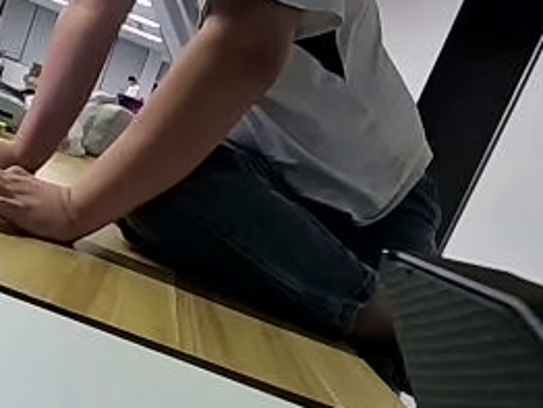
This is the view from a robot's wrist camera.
Input: The point at 338,146 and the point at 280,274: which is further from the camera?
Output: The point at 338,146
Input: Estimate the camera's range to the point at 160,243.
Output: About 0.746 meters
Input: how far away is the point at 401,189 from the camera in this shot
Output: About 0.982 meters
Input: Determine whether the point at 301,237 is positioned at a distance of less than 2 meters from the camera. True or false?
Output: True
Input: Which is nearest the camera out of the point at 229,13 and the point at 162,313?
Output: The point at 162,313
Input: Work out how far the point at 301,237 is from the point at 160,243.
Output: About 0.167 meters
Input: Measure the point at 401,189 to the point at 338,146, straight line.
Output: About 0.128 meters
